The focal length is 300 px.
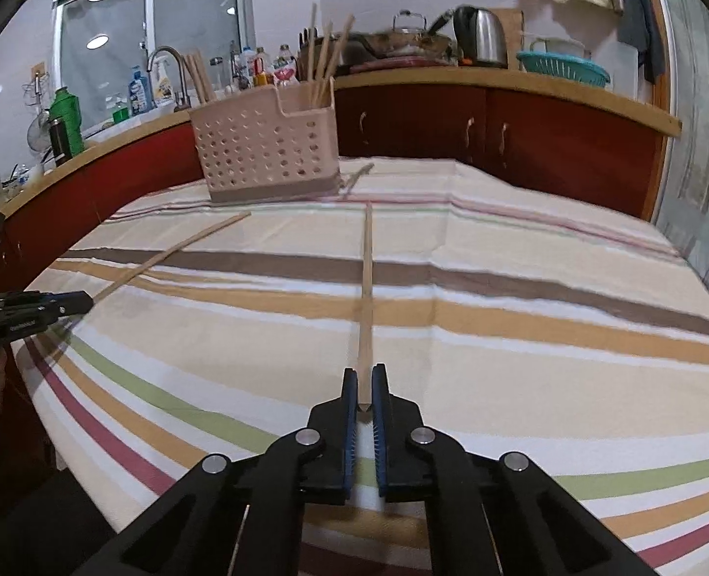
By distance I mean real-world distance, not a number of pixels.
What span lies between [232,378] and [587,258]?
28.8 cm

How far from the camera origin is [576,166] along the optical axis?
1.427ft

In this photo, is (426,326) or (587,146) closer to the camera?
(426,326)

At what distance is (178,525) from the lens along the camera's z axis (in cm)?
4.6

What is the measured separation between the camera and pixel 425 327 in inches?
6.36

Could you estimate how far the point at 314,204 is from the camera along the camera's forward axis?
33.0 cm

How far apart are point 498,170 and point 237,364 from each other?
0.646 m

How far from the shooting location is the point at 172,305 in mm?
204

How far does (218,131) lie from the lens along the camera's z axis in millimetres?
308

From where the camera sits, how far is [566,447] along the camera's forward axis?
94 mm

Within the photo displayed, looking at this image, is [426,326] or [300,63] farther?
[300,63]

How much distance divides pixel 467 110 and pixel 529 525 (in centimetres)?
70.9

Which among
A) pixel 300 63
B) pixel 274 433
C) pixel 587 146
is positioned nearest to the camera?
pixel 274 433

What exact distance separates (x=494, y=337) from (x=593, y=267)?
0.141 meters

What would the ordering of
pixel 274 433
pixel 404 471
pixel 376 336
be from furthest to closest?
pixel 376 336 > pixel 274 433 > pixel 404 471

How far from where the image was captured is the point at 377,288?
19.3cm

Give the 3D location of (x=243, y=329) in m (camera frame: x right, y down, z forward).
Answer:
(-0.069, 0.025, 0.176)

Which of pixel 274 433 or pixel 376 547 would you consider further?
pixel 274 433

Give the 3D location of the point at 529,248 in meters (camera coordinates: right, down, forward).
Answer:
(0.147, -0.035, 0.222)

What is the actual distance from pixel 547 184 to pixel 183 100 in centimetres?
138.8

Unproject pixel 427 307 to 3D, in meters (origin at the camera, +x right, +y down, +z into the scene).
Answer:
(0.043, 0.011, 0.174)

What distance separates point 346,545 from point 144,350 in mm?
173

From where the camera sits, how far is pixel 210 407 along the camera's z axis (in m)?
0.131
